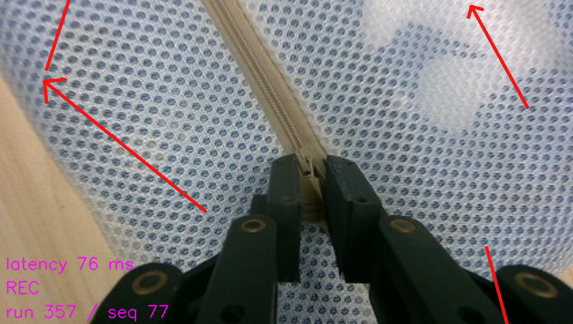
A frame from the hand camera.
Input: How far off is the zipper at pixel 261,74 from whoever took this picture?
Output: Somewhere near 3.9 inches.
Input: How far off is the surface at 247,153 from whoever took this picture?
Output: It's 3.9 inches away.
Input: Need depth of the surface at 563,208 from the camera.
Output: Looks like 4.1 inches.
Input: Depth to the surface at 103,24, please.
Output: Its depth is about 3.7 inches.
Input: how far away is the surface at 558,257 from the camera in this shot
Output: I'd estimate 4.2 inches.
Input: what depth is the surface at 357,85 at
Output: Estimated at 4.1 inches.
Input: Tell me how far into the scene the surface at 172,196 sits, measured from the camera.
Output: It's about 3.8 inches away.
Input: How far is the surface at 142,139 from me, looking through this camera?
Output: I'd estimate 3.8 inches.
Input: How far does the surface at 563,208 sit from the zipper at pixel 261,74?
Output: About 4.6 inches.
